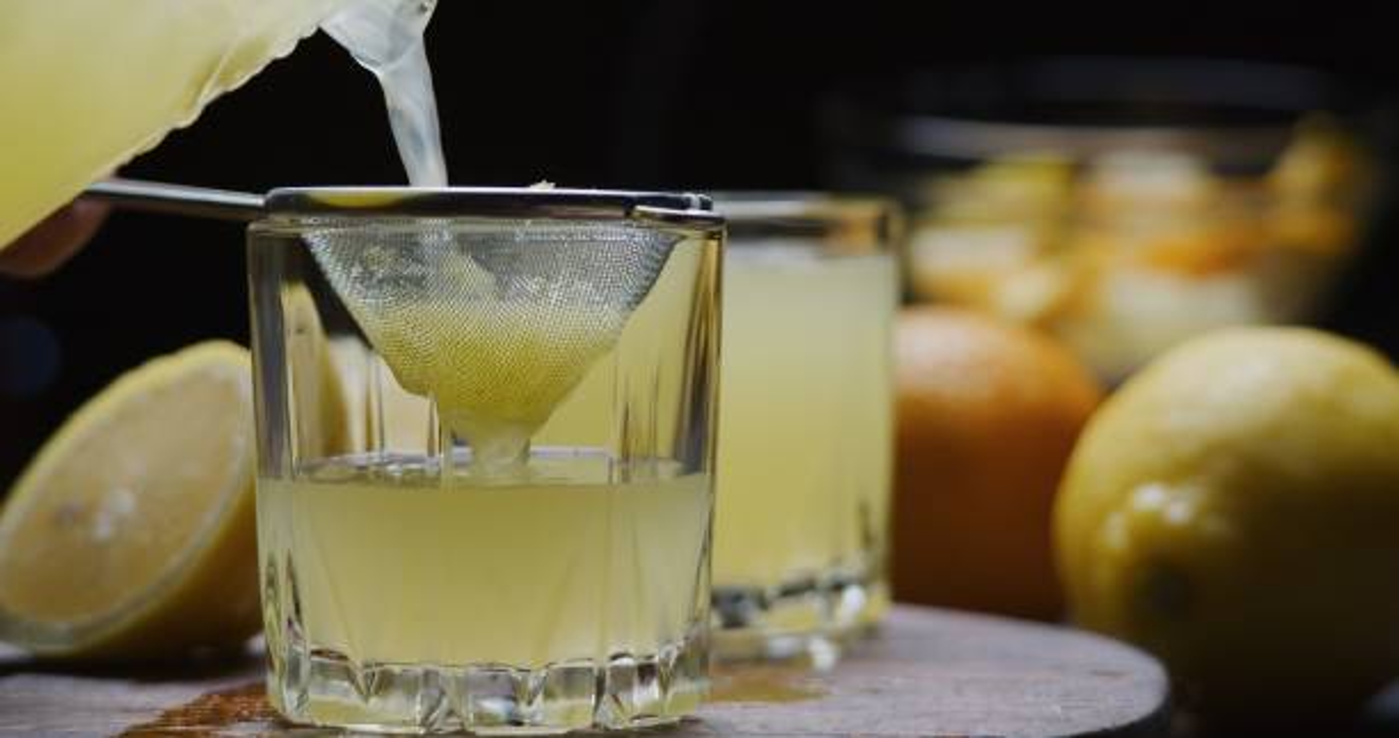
Where along the depth axis is the glass of lemonade at column 805, row 423, counting from the camera?
~0.635 m.
What's the span of the glass of lemonade at column 805, row 423 along its longest direction?
~0.093 m.
